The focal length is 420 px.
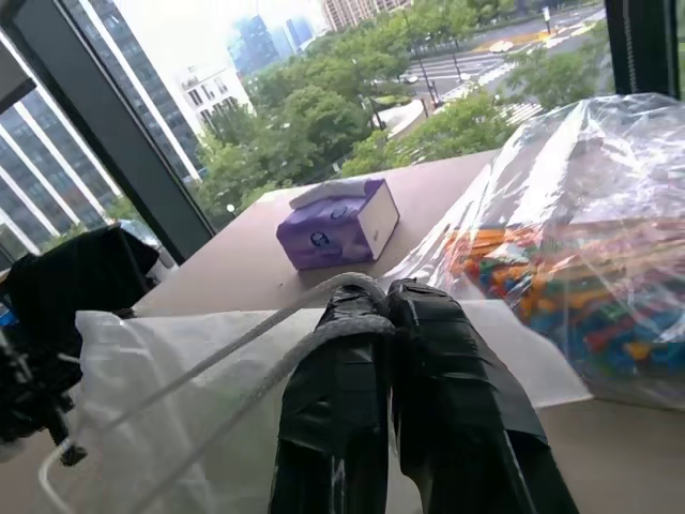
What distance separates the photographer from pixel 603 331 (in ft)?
0.746

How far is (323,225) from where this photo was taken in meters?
0.480

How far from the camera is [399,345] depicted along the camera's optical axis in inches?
2.82

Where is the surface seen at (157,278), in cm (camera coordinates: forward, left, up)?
(116.5, 49.9, -6.1)

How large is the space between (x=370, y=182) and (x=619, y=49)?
16.46 inches

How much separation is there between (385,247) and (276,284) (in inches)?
5.97

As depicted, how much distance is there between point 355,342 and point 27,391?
0.338 metres

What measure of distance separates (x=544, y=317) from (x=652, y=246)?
70 millimetres

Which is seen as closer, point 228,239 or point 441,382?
point 441,382

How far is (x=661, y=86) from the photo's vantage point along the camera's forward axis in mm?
574

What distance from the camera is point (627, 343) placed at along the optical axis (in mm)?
220

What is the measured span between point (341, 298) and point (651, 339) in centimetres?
20.8

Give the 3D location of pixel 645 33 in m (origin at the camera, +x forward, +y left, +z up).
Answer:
(0.549, -0.405, 0.294)

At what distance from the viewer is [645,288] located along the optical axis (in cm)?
22.1

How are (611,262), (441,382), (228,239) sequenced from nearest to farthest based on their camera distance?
(441,382), (611,262), (228,239)

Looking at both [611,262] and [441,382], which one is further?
[611,262]

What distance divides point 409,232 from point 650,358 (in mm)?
300

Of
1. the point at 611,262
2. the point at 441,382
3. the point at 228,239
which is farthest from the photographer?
the point at 228,239

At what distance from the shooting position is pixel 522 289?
260 mm

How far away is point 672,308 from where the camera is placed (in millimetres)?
210

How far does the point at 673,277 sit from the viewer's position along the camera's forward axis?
218mm

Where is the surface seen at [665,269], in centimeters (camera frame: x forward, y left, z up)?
(22.3, -17.5, -0.6)
